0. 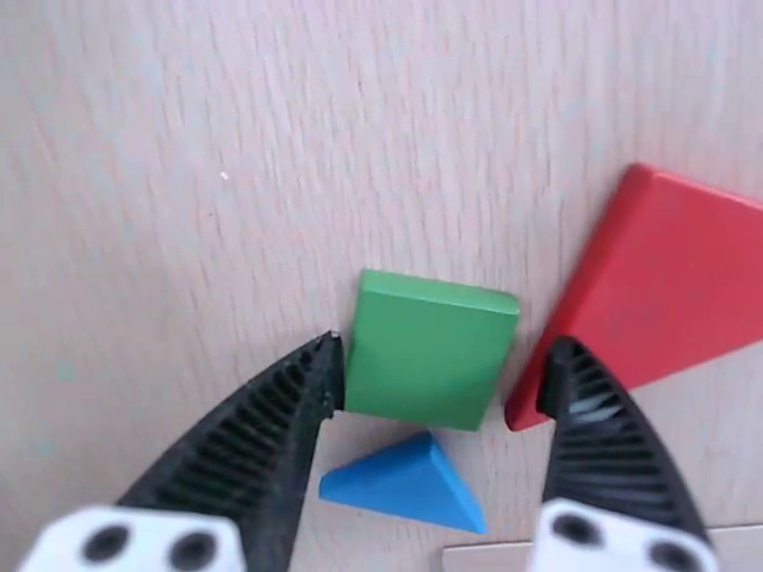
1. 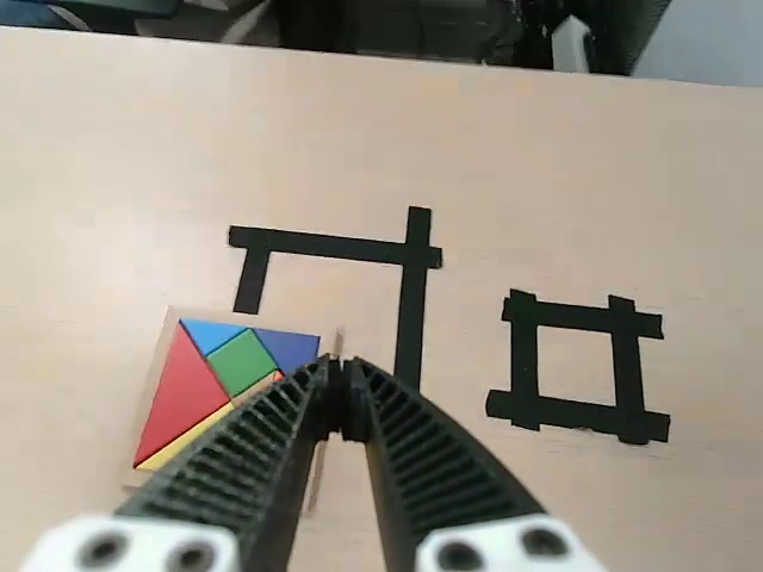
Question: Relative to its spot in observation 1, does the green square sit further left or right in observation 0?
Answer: right

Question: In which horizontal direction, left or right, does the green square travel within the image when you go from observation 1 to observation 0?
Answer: right

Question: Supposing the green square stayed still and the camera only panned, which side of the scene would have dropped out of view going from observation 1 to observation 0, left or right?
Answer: right

